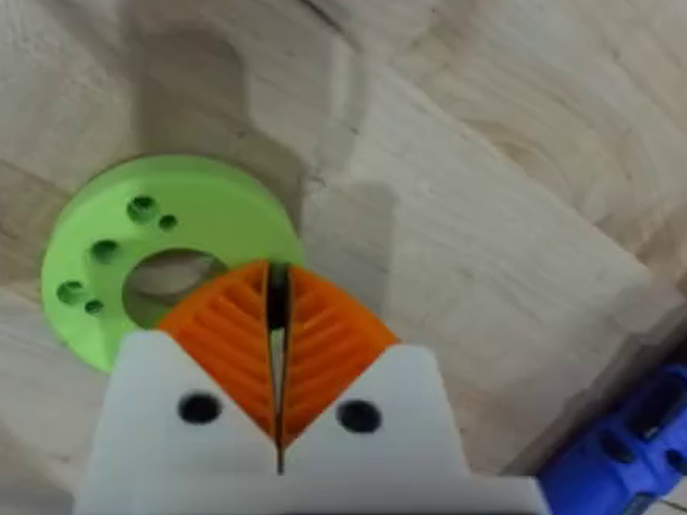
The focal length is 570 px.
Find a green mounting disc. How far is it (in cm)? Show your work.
Location: (163, 204)
Opposite edges: (44, 307), (259, 185)
Size in pixels = sqrt((259 - 44)**2 + (307 - 185)**2) = 247 px
Actual size ~ 8.9 cm
Distance from the camera = focal length * actual size / size in pixels = 570 * 8.9 / 247 = 20.5 cm
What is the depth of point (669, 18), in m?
0.193
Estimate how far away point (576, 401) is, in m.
0.296
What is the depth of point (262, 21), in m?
0.170
